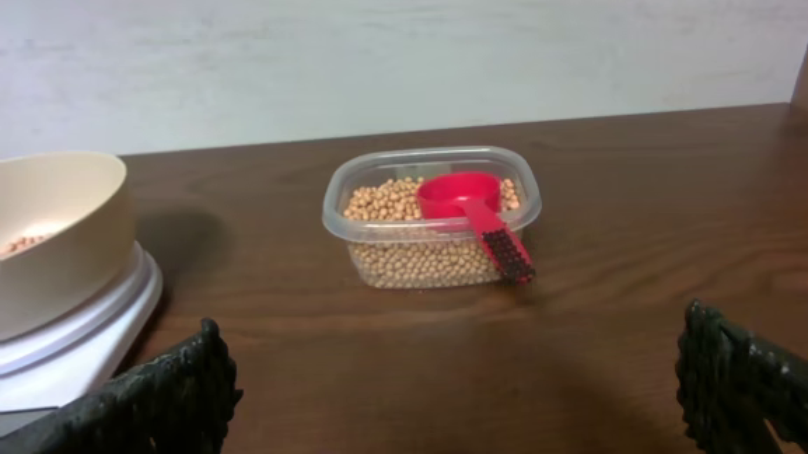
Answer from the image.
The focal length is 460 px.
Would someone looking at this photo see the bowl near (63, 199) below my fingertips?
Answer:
no
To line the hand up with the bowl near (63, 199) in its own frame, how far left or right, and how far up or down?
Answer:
left by 12.1 inches / down by 3.1 inches
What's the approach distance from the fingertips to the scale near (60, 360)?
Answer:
5.6 inches
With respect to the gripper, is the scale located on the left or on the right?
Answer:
left
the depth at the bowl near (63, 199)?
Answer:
14.2 inches
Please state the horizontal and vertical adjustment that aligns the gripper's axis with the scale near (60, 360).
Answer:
left by 9.5 inches / down by 5.4 inches
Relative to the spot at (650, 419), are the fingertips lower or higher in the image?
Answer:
higher
